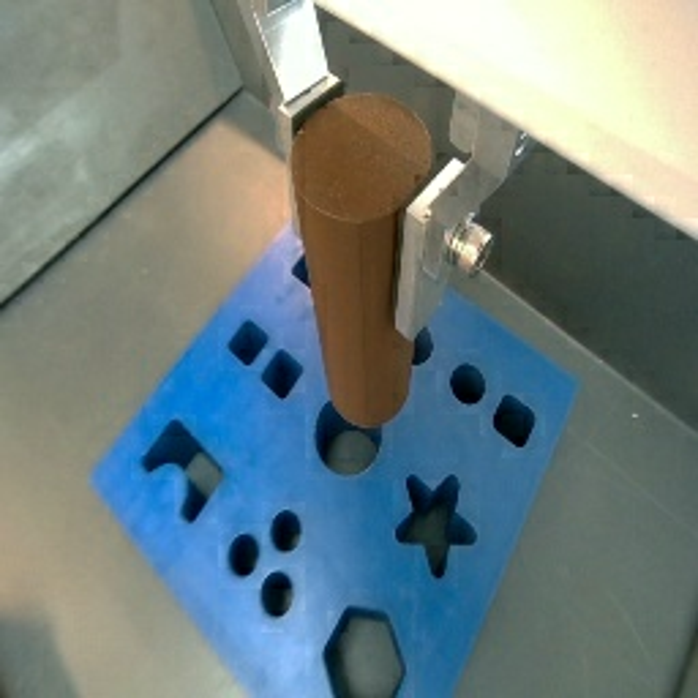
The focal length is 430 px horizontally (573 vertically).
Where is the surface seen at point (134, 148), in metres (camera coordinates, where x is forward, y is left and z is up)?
(0.444, 0.217, 0.158)

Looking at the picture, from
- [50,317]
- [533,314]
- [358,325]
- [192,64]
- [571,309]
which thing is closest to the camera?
[358,325]

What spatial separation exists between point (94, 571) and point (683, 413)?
17.16 inches

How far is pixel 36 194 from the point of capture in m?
0.404

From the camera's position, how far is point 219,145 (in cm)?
46.4

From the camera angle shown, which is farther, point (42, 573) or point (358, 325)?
point (42, 573)

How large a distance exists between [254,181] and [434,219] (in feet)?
1.207

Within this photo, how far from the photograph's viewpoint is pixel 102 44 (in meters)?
0.425

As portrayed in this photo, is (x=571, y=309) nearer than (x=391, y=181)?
No

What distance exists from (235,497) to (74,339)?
0.220m

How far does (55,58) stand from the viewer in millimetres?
407

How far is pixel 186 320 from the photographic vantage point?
377mm

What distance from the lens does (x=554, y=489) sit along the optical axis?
0.994 feet

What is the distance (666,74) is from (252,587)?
24.4 centimetres

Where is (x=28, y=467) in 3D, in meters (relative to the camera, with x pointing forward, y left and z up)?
(0.332, 0.247, -0.070)

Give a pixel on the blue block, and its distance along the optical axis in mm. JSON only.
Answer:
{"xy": [342, 478], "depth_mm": 264}

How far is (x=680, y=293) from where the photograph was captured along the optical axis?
26.6 cm

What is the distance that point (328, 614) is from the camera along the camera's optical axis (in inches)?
9.23
